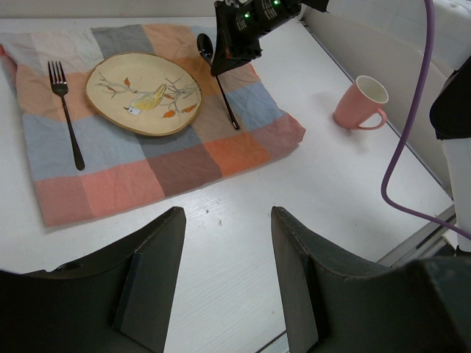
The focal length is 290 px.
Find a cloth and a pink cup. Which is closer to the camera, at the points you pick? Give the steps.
Cloth: at (133, 170), depth ≈ 44.7 cm
Pink cup: at (363, 99), depth ≈ 59.8 cm
Comparison: 44.7 < 59.8
Closer: cloth
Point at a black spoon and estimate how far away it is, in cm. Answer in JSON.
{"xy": [204, 45], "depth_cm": 58.3}
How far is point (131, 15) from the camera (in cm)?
63.6
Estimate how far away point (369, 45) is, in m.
0.790
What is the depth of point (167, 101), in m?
0.534
